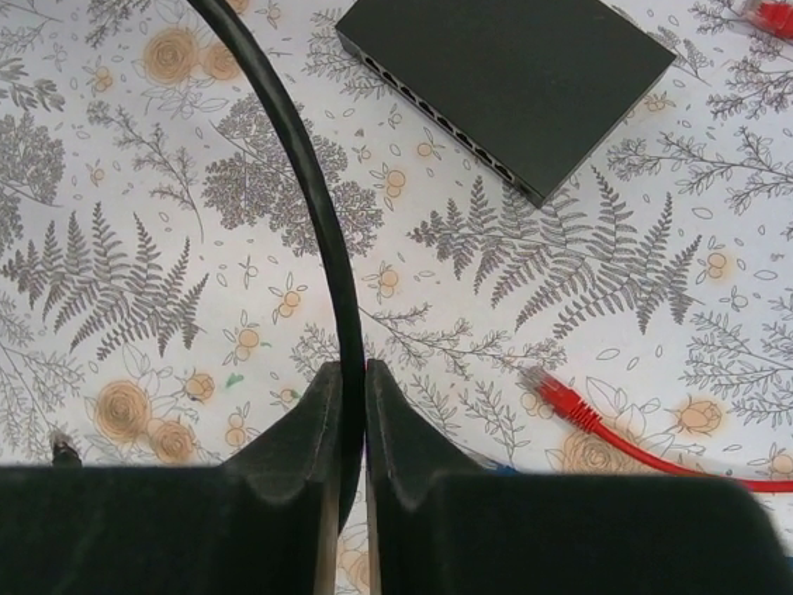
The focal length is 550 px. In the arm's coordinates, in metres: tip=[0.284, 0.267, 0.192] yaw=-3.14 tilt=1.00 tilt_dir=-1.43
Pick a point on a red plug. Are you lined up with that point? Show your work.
Red plug: pixel (786, 21)
Where the gripper would land, going straight down: (355, 374)
Gap right in the image ≈ 0.192 m
Gap up in the image ≈ 0.182 m
Image right, in the arm's axes = (cos(yaw), sin(yaw)) = (cos(-3.14), sin(-3.14)) = (-1.000, -0.002)
Image up, in the arm's axes = (-sin(yaw), cos(yaw)) = (0.002, -1.000)
Move = gap right * image right + gap up * image up = 0.192 * (-1.000, -0.002) + 0.182 * (0.002, -1.000) = (-0.192, -0.182) m
New position = tip + move = (0.284, 0.267) + (-0.192, -0.182) = (0.092, 0.085) m
Distance to move = sqrt((-0.192)^2 + (-0.182)^2) = 0.265 m
Lined up (within 0.02 m)? 0.265 >= 0.02, so no
